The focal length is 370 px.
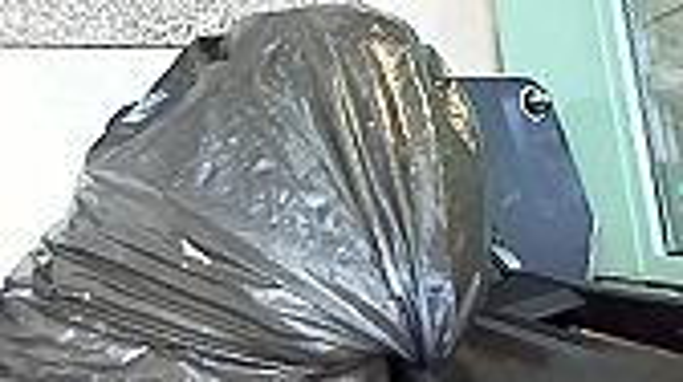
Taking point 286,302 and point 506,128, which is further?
point 506,128

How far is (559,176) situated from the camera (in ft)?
1.909

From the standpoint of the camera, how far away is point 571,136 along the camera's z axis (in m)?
0.635

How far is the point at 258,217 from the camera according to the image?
0.138 meters

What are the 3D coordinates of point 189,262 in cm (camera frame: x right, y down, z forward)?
(-5.7, 2.7, 13.8)

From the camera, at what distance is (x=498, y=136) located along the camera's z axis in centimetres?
57.0

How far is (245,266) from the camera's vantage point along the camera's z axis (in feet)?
0.429

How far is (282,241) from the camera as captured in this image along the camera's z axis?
0.433 feet

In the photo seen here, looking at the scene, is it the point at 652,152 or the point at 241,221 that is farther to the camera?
the point at 652,152

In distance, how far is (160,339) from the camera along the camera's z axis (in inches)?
5.37

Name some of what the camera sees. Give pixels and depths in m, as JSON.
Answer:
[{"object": "black trash bag", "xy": [270, 193], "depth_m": 0.141}]

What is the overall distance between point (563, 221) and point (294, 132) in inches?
21.69

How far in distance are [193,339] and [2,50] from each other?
2.593 ft

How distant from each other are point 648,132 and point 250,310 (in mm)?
765

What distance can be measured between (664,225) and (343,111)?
0.680 metres

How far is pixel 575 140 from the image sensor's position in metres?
0.631

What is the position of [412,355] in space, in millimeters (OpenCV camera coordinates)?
(23, 54, 121)

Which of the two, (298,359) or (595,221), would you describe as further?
(595,221)
